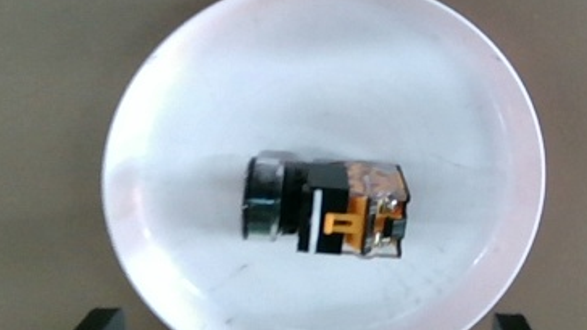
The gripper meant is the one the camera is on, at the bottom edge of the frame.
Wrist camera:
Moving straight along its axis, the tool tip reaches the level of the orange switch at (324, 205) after 0.081m.
